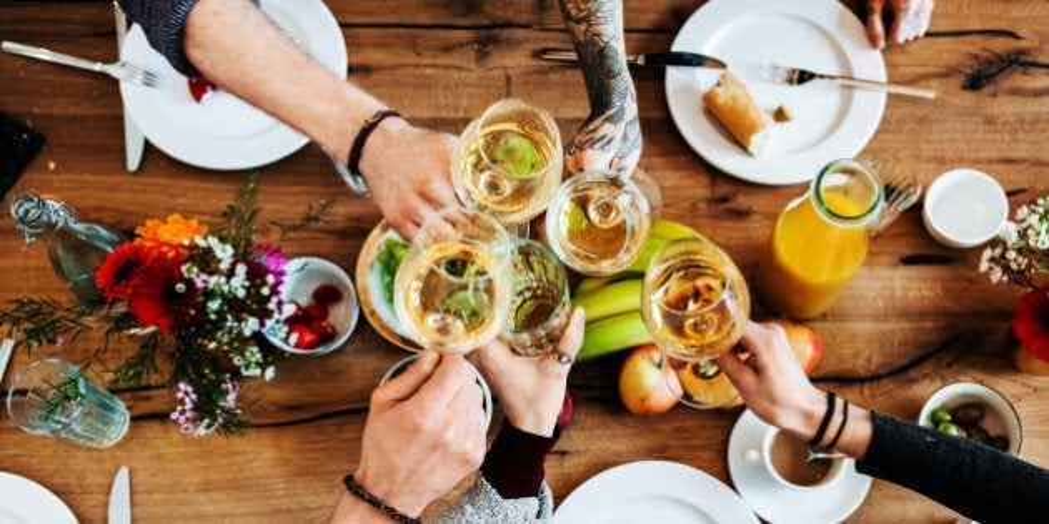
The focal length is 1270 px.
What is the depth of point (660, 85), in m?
1.38
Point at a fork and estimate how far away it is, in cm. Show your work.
Pixel: (843, 80)
Opposite edges: (761, 70), (934, 93)
Apparent size = sqrt((934 - 761)**2 + (93 - 70)**2) = 175 px
True size ~ 18.8 cm
Distance = focal length * true size / apparent size = 1270 * 18.8 / 175 = 136.4 cm
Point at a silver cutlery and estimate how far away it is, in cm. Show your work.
Pixel: (643, 59)
Opposite edges: (540, 54), (723, 62)
Apparent size = sqrt((723 - 540)**2 + (62 - 54)**2) = 183 px
True size ~ 19.6 cm
Distance = focal length * true size / apparent size = 1270 * 19.6 / 183 = 136.0 cm
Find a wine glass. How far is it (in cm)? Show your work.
Pixel: (695, 315)
Opposite edges: (688, 238), (705, 408)
Apparent size = sqrt((705 - 688)**2 + (408 - 238)**2) = 171 px
True size ~ 14.9 cm
Distance = focal length * true size / apparent size = 1270 * 14.9 / 171 = 110.7 cm
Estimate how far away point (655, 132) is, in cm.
137.1
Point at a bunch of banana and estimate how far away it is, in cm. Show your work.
Pixel: (621, 298)
Opposite edges: (581, 361), (671, 220)
Apparent size = sqrt((671 - 581)**2 + (361 - 220)**2) = 167 px
True size ~ 16.8 cm
Distance = focal length * true size / apparent size = 1270 * 16.8 / 167 = 127.8 cm
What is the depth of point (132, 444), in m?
1.30
